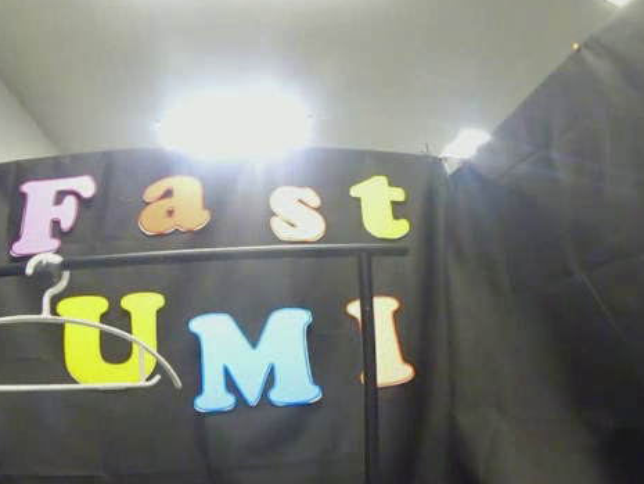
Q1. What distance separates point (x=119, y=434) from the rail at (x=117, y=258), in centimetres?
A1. 70.7

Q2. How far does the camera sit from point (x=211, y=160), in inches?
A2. 59.6

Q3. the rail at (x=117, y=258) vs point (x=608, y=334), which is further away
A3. point (x=608, y=334)

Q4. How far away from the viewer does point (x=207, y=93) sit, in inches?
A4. 121.6

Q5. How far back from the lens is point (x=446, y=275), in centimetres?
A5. 131.2

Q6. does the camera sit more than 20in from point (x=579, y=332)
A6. yes

